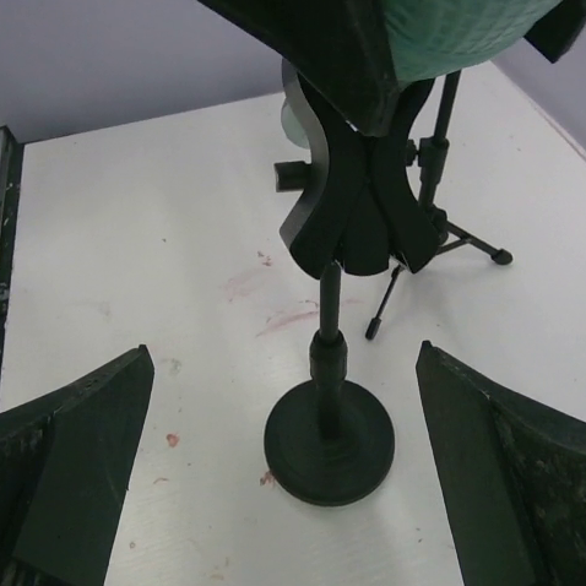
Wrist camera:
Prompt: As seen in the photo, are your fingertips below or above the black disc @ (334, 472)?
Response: Above

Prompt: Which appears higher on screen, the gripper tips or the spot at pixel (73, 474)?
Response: The gripper tips

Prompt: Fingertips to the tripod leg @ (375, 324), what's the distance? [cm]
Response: 32.5 cm

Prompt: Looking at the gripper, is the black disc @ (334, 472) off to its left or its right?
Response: Right

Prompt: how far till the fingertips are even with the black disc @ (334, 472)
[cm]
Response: 6.0 cm

